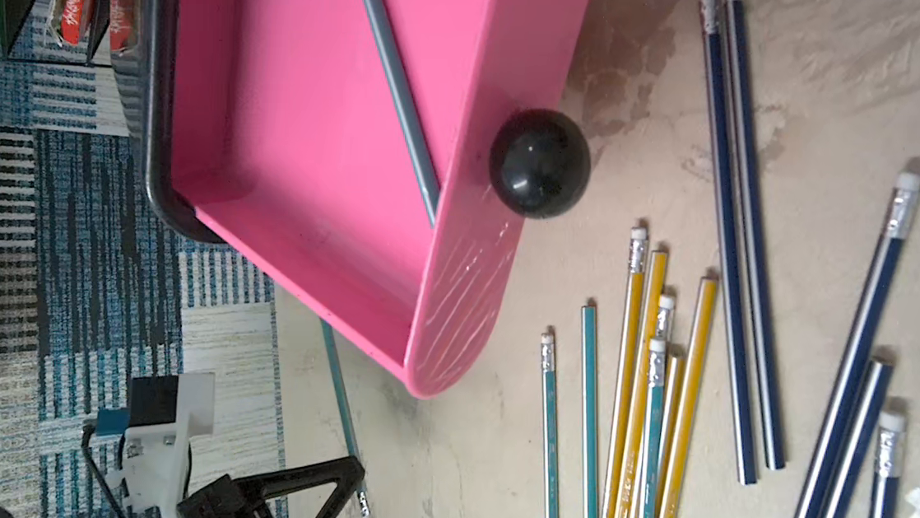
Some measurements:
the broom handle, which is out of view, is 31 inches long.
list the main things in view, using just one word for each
tray, knob, pencils, rug

open gripper how much for the black knob at (538, 175)? Report lengths in mm. Roughly is fine.
approximately 30 mm

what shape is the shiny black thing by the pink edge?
it's round like a ball.

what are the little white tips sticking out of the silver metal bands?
pencil erasers

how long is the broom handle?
the broom handle is 31 inches long.

